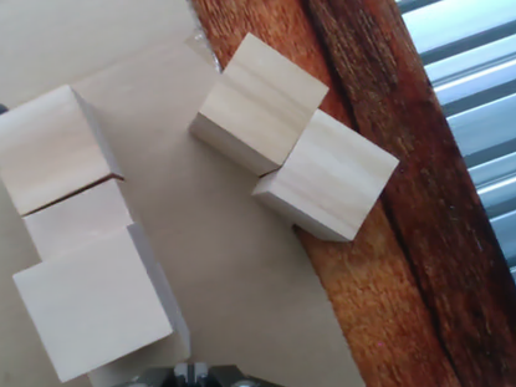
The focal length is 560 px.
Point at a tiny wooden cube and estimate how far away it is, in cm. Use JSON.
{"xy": [44, 142], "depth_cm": 33.3}
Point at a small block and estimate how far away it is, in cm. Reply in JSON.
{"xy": [323, 191], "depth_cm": 34.0}
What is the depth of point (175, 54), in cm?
39.4
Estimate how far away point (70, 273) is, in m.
0.278
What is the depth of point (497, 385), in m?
0.410
